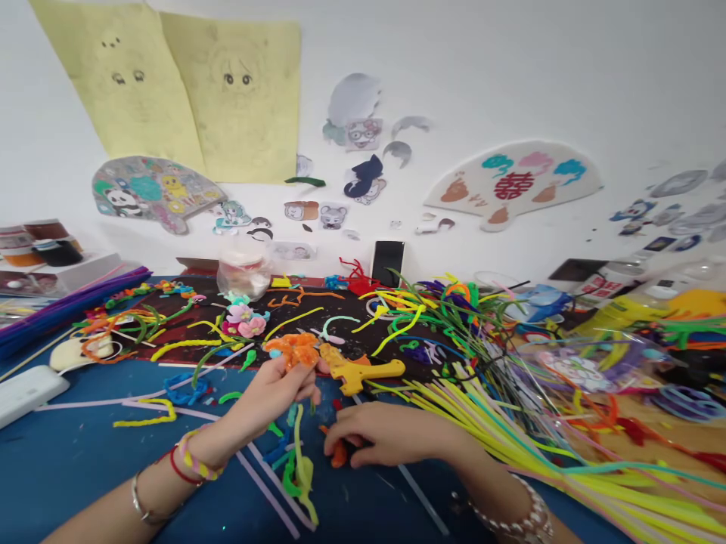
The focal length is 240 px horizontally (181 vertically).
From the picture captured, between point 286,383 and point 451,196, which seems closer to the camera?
point 286,383

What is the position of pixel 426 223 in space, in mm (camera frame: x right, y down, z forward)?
(141, -150, 622)

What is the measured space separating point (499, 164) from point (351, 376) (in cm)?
59.1

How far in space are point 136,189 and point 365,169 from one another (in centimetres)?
52.2

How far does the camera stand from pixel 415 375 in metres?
0.41

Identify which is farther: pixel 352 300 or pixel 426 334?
pixel 352 300

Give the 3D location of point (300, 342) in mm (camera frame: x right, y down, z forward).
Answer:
(-66, 98, 239)

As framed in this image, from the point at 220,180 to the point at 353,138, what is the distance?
296 millimetres

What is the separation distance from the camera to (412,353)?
0.45 m

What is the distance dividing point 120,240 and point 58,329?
0.34m

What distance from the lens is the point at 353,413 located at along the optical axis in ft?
0.87

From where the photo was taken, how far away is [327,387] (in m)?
0.35

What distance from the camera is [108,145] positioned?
402 mm

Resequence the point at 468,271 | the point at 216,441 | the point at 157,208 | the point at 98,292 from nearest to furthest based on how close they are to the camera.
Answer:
the point at 216,441
the point at 98,292
the point at 157,208
the point at 468,271

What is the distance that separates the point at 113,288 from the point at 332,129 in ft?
2.03

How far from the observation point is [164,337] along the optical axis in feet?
1.20

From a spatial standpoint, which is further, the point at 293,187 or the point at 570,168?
the point at 570,168

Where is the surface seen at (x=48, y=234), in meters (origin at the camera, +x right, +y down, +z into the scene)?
(-0.722, -0.118, 0.409)

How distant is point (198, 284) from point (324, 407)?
46.0 centimetres

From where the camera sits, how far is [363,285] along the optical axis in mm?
595

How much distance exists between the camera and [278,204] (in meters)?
0.54

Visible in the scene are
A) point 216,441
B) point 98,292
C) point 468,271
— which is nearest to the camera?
point 216,441

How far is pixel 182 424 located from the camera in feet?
0.84
